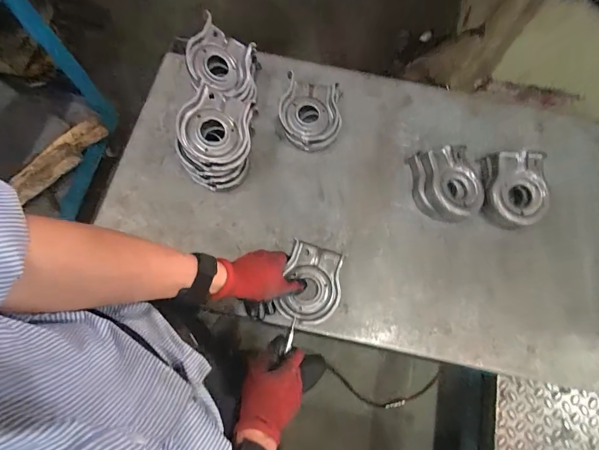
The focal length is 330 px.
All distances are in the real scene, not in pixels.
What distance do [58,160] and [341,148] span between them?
100.9 cm

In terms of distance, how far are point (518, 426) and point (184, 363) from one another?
957 mm

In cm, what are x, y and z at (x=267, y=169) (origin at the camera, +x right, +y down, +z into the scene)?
(-5.4, -9.5, 59.0)

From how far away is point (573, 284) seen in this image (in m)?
0.52

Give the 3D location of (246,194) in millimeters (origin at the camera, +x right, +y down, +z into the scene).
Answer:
(-90, -52, 580)

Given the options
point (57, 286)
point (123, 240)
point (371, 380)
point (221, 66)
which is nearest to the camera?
point (57, 286)

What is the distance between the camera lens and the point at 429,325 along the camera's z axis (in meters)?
0.51

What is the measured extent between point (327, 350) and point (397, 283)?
79.9 cm

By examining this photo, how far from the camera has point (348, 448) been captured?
3.590 feet

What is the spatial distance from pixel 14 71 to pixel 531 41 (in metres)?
1.93

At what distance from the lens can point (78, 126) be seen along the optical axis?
1201 mm

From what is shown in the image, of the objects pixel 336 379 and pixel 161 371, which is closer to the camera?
pixel 161 371

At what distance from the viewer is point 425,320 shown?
0.51 metres

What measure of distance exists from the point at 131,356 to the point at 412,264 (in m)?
0.43

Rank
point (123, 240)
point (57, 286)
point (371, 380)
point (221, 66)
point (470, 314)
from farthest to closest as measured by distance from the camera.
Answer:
point (371, 380) > point (221, 66) > point (470, 314) > point (123, 240) > point (57, 286)

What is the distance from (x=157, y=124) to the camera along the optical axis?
643mm

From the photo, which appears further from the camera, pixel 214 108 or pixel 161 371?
pixel 214 108

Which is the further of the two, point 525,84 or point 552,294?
point 525,84

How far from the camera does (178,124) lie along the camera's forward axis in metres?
0.52

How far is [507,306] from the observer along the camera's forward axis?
511mm

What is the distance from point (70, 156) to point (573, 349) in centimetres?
141.0

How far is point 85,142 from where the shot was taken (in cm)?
119.9

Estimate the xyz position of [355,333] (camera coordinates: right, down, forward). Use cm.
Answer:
(8.8, 17.1, 50.9)
